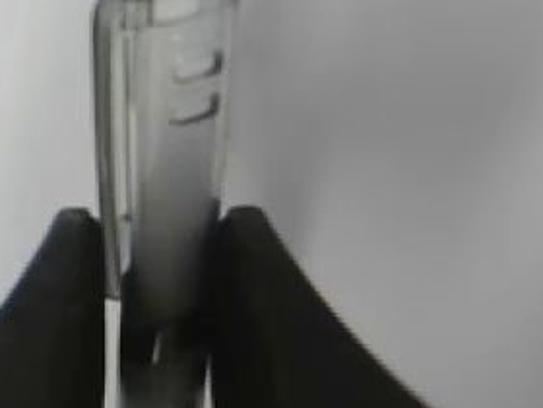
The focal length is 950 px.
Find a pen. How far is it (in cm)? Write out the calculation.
Position in the image: (173, 298)
Edges: (100, 196), (218, 206)
Apparent span = sqrt((218 - 100)^2 + (206 - 196)^2) = 118 px
Actual span: about 1.4 cm
Distance = focal length * actual span / apparent span = 950 * 1.4 / 118 = 11.3 cm
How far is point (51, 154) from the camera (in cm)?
19.5
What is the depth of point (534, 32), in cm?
18.8
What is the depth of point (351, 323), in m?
0.209
